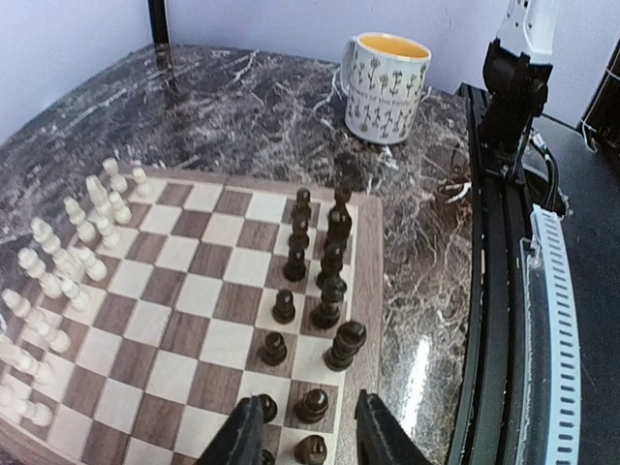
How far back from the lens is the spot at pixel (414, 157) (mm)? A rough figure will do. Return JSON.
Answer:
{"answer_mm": 385}
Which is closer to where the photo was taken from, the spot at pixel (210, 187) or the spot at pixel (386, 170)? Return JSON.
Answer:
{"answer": "spot at pixel (210, 187)"}
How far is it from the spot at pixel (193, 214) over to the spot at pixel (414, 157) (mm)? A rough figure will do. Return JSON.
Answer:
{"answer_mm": 267}
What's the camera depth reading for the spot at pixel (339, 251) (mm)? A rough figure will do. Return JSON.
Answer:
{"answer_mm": 206}
